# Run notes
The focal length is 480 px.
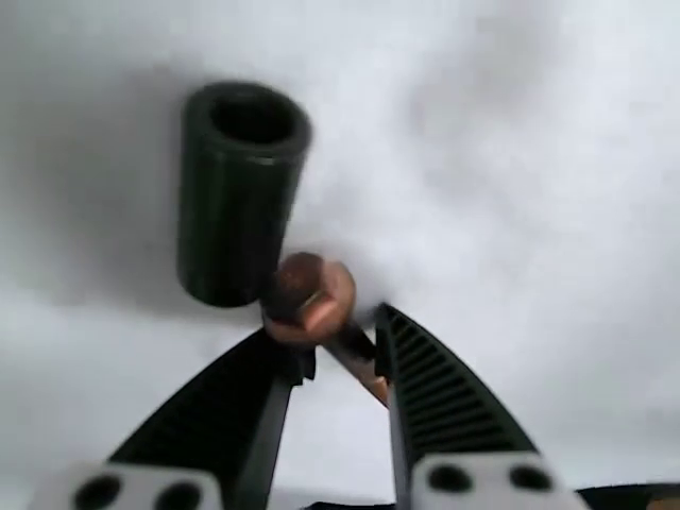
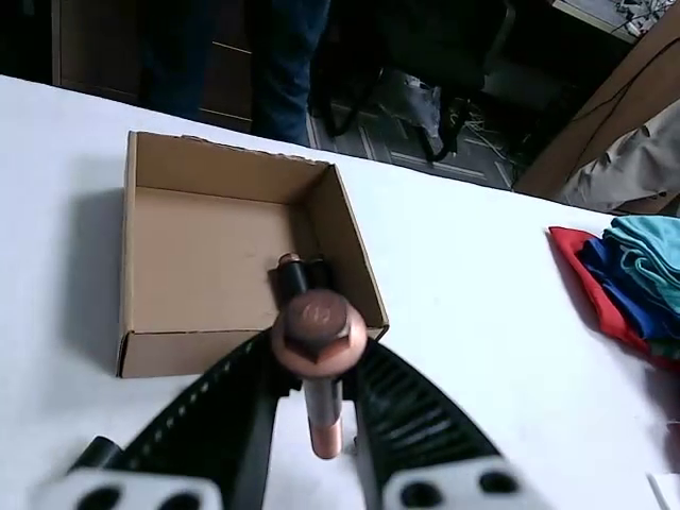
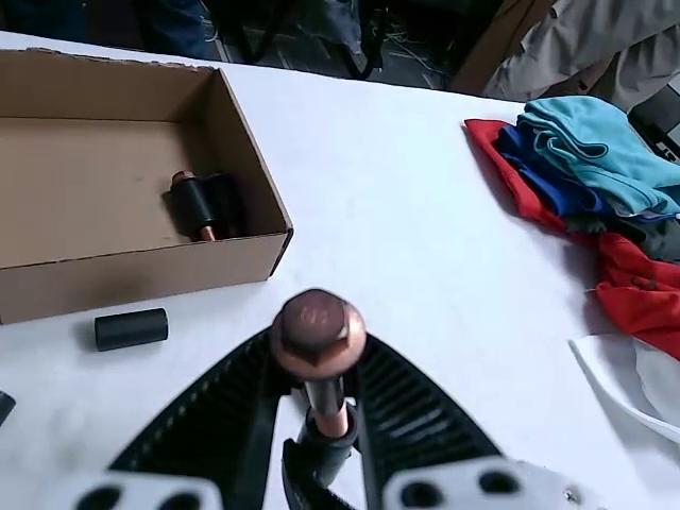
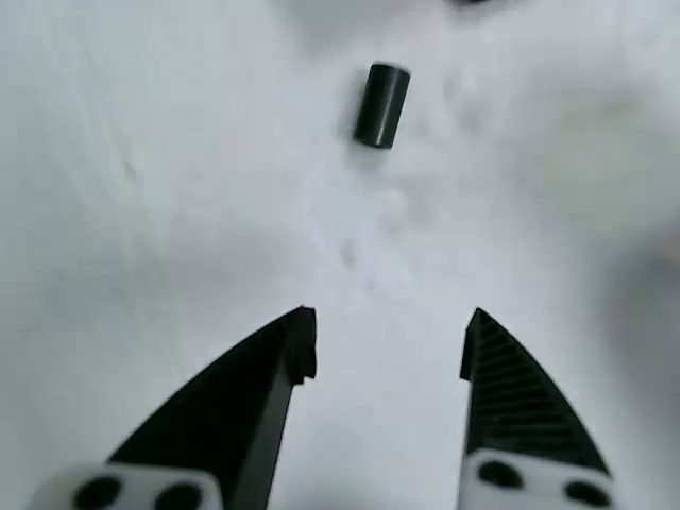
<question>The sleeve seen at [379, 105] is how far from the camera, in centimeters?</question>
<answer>about 21.3 cm</answer>
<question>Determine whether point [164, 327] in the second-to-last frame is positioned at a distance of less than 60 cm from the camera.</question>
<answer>yes</answer>
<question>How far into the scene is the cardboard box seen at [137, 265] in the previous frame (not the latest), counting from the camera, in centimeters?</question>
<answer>about 25.0 cm</answer>
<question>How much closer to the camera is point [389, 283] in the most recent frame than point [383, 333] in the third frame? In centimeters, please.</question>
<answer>10.4 cm</answer>
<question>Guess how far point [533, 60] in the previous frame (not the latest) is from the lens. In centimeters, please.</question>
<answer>about 151.3 cm</answer>
